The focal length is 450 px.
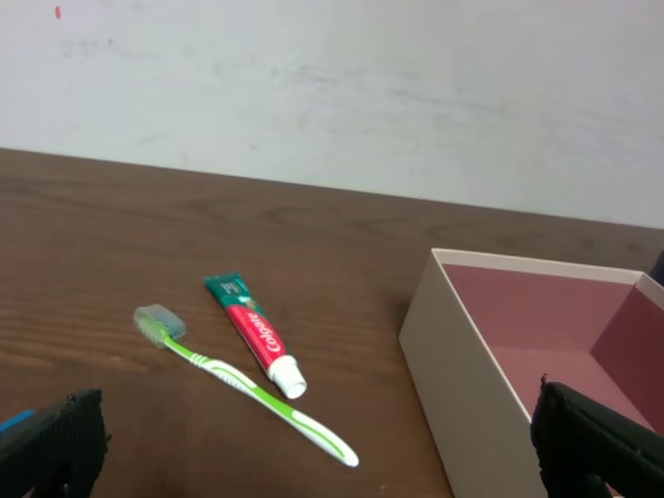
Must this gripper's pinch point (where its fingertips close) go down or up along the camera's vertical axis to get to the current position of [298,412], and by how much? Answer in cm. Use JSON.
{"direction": "down", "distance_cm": 7.1}

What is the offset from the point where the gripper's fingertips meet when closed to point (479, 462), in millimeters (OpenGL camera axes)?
(85, -82, -151)

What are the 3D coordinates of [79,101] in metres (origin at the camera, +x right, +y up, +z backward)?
(-0.305, 0.178, -0.523)

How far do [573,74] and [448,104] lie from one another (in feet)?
0.539

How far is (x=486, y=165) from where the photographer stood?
64.3cm

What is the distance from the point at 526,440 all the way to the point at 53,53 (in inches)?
23.05

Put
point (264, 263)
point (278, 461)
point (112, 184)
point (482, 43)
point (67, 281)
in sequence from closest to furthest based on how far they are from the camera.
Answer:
1. point (278, 461)
2. point (67, 281)
3. point (264, 263)
4. point (112, 184)
5. point (482, 43)

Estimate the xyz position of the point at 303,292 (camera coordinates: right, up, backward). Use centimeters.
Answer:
(-2.7, -4.0, -41.3)

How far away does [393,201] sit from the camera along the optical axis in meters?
0.636

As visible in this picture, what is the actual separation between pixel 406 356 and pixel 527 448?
14.8 centimetres

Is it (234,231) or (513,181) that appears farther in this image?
(513,181)

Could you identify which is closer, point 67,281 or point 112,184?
point 67,281

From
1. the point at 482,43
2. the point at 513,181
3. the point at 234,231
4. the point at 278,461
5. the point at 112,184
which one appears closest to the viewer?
the point at 278,461

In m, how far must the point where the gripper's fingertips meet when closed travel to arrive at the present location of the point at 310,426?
0.200

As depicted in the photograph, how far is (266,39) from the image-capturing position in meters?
0.517

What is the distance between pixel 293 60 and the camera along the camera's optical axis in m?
0.533

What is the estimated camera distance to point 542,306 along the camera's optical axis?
381 mm

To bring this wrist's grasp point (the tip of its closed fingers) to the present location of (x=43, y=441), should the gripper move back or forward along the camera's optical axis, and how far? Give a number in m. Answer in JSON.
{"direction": "back", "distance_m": 0.023}

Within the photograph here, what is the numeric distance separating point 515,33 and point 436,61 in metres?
0.099

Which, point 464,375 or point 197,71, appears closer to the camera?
point 464,375

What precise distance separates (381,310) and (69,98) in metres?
0.442

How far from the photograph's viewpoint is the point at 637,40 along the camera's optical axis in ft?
1.894

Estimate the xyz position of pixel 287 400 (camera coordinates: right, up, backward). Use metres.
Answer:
(-0.031, -0.104, -0.306)

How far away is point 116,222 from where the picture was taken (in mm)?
449

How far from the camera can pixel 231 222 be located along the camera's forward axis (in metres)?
0.497

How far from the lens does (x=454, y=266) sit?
0.341 m

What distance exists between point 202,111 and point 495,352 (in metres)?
0.428
